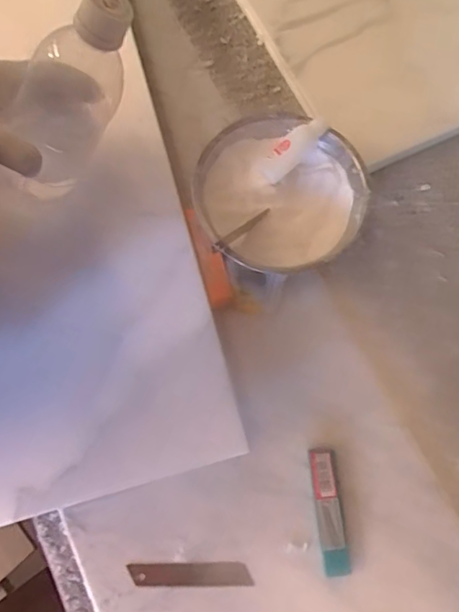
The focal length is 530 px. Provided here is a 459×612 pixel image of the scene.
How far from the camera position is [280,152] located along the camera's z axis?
0.502 m

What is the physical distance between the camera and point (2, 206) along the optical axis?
451 mm

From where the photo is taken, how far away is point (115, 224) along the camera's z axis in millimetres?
488

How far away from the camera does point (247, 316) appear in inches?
19.54

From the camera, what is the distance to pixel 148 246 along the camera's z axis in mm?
482

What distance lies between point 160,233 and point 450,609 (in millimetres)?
400

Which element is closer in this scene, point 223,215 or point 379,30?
point 223,215

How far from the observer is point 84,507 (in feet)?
1.473

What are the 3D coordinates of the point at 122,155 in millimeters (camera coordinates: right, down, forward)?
(-101, -143, 499)

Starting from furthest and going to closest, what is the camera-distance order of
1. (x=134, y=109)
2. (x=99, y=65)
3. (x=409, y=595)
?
(x=134, y=109) → (x=409, y=595) → (x=99, y=65)

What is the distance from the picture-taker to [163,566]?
43.9cm

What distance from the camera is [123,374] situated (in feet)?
1.466

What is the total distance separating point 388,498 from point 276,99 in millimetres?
426

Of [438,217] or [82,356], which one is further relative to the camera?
[438,217]

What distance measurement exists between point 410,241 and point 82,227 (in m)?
0.327

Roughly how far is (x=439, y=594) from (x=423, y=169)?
15.86 inches

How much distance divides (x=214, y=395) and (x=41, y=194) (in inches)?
8.79

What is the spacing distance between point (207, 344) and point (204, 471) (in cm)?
11.2

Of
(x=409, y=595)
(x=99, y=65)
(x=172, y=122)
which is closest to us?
(x=99, y=65)

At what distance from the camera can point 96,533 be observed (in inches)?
17.51

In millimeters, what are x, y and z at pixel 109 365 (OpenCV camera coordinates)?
(-102, 50, 451)

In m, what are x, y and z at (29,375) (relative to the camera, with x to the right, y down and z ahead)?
(-0.173, 0.060, 0.460)

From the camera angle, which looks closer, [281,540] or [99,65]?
[99,65]
